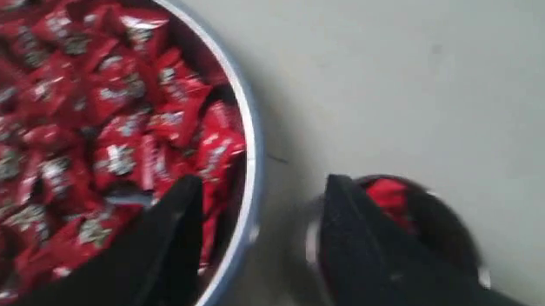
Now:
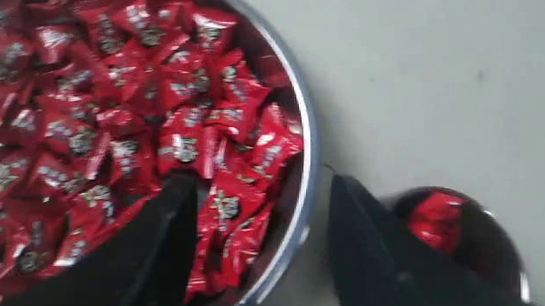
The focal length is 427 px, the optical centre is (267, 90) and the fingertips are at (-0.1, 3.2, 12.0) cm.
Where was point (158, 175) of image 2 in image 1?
[95, 191]
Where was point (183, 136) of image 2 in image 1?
[119, 147]
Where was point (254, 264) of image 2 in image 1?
[204, 274]
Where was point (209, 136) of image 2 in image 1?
[148, 143]
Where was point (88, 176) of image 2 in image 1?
[18, 201]
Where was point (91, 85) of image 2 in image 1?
[15, 103]
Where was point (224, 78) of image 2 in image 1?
[161, 81]
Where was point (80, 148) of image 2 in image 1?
[6, 173]
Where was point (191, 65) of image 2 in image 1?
[123, 71]
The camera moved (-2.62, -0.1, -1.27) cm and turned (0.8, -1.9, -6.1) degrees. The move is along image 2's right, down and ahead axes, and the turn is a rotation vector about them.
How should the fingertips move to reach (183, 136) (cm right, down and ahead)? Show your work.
Match in image 1: (119, 147)
Lens distortion: small
Corrected for the turn = (119, 147) rotated by (-0.8, 1.9, 6.1) degrees = (129, 137)
Shift in x = 129 - 183 = -54 px
Pixels from centre = 129 - 267 = -138 px
Depth = (focal length * move right - pixels from centre * move ahead) / shift = (427 * (-2.62) - (-138) * (-1.27)) / (-54) = (-1118.74 - 175.26) / (-54) = -1294 / (-54) = 24.0 cm
Right of the camera = (x - centre x) * depth / focal length = (183 - 267) * 24.0 / 427 = -4.7 cm
Down from the camera = (y - centre y) * depth / focal length = (136 - 90) * 24.0 / 427 = 2.6 cm
From the fingertips = (right, down, depth) - fingertips = (-4.7, 2.6, 24.0) - (-0.1, 3.2, 12.0) = (-4.6, -0.6, 12.0) cm
Between the fingers? no
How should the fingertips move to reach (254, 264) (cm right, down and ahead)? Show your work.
Match in image 1: (204, 274)
Lens distortion: small
Corrected for the turn = (204, 274) rotated by (-0.8, 1.9, 6.1) degrees = (199, 273)
Shift in x = 199 - 254 = -55 px
Pixels from centre = 199 - 267 = -68 px
Depth = (focal length * move right - pixels from centre * move ahead) / shift = (427 * (-2.62) - (-68) * (-1.27)) / (-55) = (-1118.74 - 86.36) / (-55) = -1205.1 / (-55) = 21.9 cm
Right of the camera = (x - centre x) * depth / focal length = (254 - 267) * 21.9 / 427 = -0.7 cm
Down from the camera = (y - centre y) * depth / focal length = (264 - 90) * 21.9 / 427 = 8.9 cm
From the fingertips = (right, down, depth) - fingertips = (-0.7, 8.9, 21.9) - (-0.1, 3.2, 12.0) = (-0.6, 5.7, 9.9) cm
Between the fingers? no
